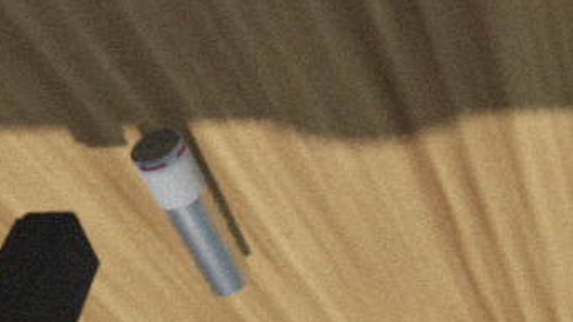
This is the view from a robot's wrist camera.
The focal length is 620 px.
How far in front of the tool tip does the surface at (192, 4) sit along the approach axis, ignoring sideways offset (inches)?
1.0 inches.
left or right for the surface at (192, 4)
Left.
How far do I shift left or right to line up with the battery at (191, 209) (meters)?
0.037 meters to the left.
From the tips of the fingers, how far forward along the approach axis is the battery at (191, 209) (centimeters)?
1.5 centimeters.
